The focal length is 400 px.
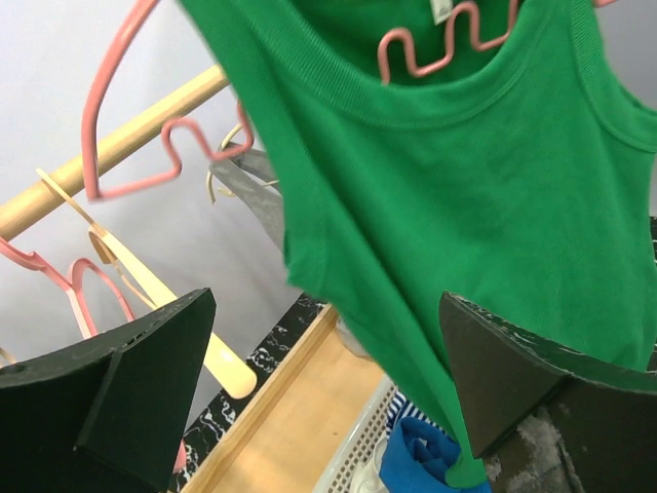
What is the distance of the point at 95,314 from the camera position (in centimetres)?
67.1

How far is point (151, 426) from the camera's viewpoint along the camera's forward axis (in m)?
0.100

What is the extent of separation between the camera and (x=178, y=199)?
0.744m

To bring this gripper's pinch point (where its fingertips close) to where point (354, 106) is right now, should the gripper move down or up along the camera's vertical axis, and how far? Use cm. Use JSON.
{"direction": "up", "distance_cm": 10.0}

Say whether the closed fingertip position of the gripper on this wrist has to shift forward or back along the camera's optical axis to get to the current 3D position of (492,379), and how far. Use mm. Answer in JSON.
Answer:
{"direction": "back", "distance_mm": 46}

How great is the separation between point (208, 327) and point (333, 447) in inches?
23.88

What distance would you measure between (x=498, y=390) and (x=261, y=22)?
19.6 cm

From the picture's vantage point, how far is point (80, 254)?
64.1cm

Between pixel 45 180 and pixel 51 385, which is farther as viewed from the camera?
pixel 45 180

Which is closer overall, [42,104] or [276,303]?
[42,104]

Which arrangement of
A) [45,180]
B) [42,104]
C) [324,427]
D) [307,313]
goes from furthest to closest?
1. [307,313]
2. [324,427]
3. [42,104]
4. [45,180]

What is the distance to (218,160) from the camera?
629 millimetres

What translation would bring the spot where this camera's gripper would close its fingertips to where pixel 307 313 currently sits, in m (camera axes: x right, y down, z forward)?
(-0.051, 0.131, 0.799)

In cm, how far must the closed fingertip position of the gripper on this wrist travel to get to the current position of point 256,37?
14.3

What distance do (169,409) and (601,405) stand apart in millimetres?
103

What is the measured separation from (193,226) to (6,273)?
0.297 meters

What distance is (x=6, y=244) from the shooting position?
1.149 feet

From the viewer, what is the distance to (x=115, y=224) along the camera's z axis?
671 millimetres

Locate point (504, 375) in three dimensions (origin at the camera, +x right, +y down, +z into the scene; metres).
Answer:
(0.043, 0.031, 0.097)

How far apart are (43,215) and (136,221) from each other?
12.58 inches

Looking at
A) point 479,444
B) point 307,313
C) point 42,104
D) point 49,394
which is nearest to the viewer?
point 49,394

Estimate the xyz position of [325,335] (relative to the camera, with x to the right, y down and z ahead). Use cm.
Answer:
(-0.9, 18.2, 85.6)

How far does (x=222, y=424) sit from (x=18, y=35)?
733mm

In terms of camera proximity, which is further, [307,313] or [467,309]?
[307,313]

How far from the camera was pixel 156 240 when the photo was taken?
2.382ft

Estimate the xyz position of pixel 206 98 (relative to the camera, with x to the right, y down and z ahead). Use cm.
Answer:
(-14.8, -18.3, 48.0)

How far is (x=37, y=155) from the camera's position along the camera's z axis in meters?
0.582
